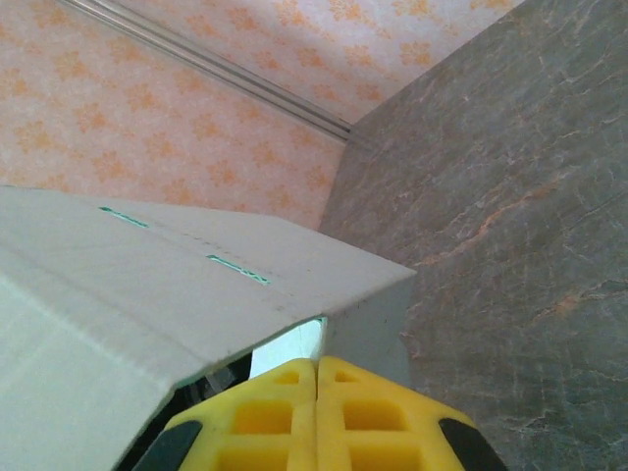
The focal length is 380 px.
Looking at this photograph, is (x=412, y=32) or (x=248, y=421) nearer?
(x=248, y=421)

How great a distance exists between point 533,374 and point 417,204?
10.06 inches

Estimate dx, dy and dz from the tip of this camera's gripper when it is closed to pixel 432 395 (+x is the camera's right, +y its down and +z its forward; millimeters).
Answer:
(103, 112, 251)

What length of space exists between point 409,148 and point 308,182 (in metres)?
0.306

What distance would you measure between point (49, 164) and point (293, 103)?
1.499ft

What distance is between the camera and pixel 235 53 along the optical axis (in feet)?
2.339

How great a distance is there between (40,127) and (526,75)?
727 mm

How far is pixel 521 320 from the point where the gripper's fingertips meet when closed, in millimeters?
252

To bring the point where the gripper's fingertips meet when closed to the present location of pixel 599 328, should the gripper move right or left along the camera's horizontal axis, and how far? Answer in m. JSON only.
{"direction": "right", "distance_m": 0.177}

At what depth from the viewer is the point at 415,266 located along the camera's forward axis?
17.24 inches

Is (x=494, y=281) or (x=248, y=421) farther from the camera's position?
(x=494, y=281)

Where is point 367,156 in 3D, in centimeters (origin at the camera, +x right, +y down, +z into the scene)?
(8.9, -13.6, 68.6)

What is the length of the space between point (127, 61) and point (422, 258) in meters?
0.639

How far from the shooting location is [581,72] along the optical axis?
0.323 metres

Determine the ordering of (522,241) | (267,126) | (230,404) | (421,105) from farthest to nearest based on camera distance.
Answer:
1. (267,126)
2. (421,105)
3. (522,241)
4. (230,404)

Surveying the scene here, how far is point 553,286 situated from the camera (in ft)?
0.907

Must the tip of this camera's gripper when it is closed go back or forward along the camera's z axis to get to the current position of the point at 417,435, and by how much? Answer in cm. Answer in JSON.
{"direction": "back", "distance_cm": 3.4}

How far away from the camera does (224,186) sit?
0.751 m

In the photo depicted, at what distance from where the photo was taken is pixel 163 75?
721 millimetres

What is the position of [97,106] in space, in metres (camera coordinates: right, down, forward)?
(-0.392, -0.224, 0.676)

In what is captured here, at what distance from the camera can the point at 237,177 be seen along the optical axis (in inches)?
30.03

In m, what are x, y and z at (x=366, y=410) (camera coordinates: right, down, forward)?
(0.009, 0.034, 0.072)

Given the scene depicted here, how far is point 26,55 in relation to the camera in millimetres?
641

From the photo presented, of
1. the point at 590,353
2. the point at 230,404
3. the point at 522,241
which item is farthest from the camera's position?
the point at 522,241

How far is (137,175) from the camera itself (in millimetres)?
694

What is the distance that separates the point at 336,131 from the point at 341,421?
805 mm

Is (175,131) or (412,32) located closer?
(412,32)
